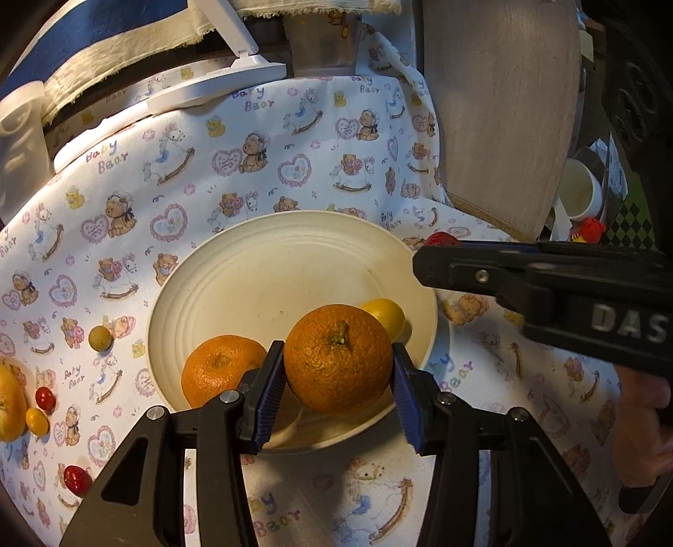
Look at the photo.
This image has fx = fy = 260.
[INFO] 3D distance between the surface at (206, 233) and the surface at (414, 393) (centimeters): 22
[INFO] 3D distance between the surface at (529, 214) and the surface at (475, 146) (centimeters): 11
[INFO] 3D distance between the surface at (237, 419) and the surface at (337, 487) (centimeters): 8
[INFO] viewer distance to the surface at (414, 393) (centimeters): 8
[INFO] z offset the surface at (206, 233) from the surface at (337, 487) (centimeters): 12
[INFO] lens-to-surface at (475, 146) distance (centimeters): 25
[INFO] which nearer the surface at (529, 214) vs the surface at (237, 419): surface at (237, 419)
